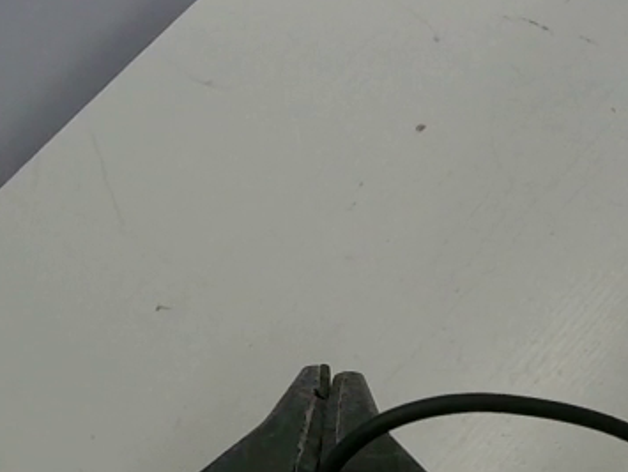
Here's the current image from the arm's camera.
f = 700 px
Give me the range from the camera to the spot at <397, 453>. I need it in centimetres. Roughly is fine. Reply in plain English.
That's 9 centimetres.

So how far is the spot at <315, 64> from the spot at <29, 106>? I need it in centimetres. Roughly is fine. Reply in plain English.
Around 21 centimetres, point to point.

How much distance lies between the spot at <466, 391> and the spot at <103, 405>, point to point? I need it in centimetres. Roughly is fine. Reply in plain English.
approx 22 centimetres

